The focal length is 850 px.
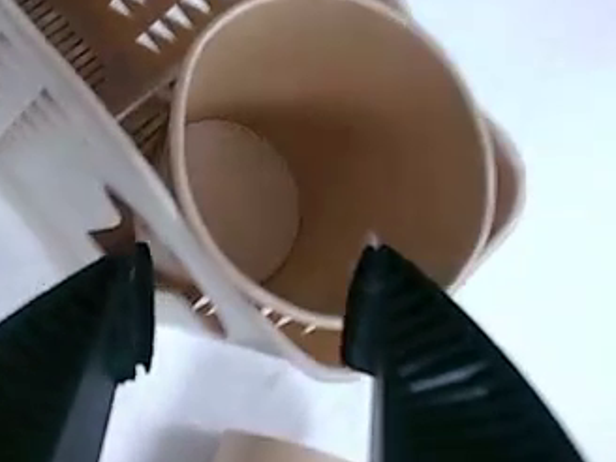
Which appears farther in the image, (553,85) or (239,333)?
(553,85)

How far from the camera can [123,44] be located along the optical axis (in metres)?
0.294

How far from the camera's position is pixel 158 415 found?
1.062 ft

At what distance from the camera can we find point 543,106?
433 mm

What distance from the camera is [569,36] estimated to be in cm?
44.6

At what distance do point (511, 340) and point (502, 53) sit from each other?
0.445ft

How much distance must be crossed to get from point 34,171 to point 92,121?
9.4 centimetres

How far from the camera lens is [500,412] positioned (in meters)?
0.103

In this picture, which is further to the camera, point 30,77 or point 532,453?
point 30,77

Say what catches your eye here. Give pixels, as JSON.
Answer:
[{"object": "paper cup", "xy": [329, 138]}]

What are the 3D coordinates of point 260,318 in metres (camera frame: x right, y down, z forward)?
(-0.010, 0.018, 0.179)

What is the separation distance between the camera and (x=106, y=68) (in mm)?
304

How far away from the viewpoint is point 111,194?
21.1cm

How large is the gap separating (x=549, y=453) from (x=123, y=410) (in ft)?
0.797

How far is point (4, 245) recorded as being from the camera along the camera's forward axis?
299 mm

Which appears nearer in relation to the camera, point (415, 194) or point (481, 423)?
point (481, 423)

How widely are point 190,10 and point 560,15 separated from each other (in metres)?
0.250

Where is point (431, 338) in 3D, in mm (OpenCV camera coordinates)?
(15, 14, 114)
